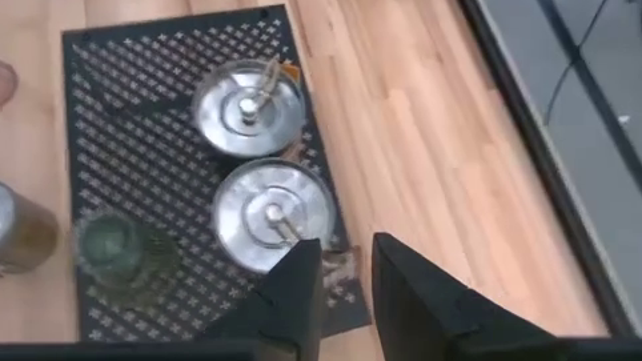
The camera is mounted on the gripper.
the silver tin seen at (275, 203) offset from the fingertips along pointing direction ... 160 mm
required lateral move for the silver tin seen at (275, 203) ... left
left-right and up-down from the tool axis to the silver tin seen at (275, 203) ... left 32 mm, down 57 mm
